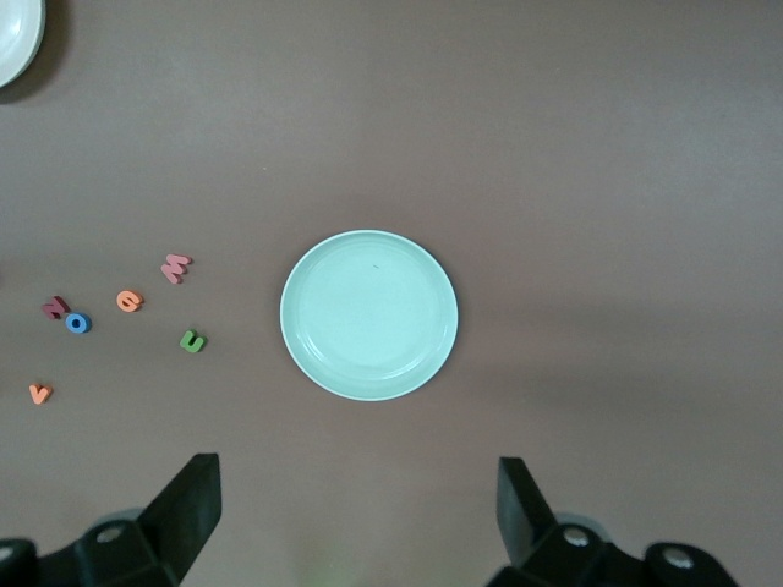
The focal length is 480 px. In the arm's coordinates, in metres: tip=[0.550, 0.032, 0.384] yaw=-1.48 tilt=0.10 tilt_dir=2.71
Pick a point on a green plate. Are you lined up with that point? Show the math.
Green plate: at (368, 314)
Spot straight below the gripper: (398, 279)
Offset right in the picture ≈ -0.035 m
Offset up in the picture ≈ -0.041 m
Picture right, in the arm's axes = (cos(yaw), sin(yaw)) = (cos(-1.48), sin(-1.48)) = (0.091, -0.996)
Picture up, in the arm's axes = (-sin(yaw), cos(yaw)) = (0.996, 0.091)
Move = offset right · picture right + offset up · picture up = -0.035 · (0.091, -0.996) + (-0.041) · (0.996, 0.091) = (-0.044, 0.031) m
New position = tip + move = (0.550, 0.032) + (-0.044, 0.031) = (0.506, 0.063) m
Distance to move = √((-0.044)² + 0.031²) = 0.054 m
Lined up (within 0.02 m)? 0.054 ≥ 0.02, so no
